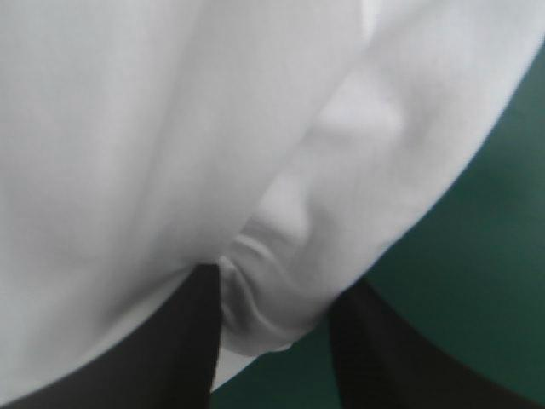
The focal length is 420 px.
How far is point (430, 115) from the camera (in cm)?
10.5
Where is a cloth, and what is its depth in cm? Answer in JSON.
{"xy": [269, 140], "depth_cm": 10.8}
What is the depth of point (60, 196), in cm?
11.2
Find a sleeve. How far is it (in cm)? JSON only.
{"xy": [436, 74], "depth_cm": 10.2}
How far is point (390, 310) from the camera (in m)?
0.093
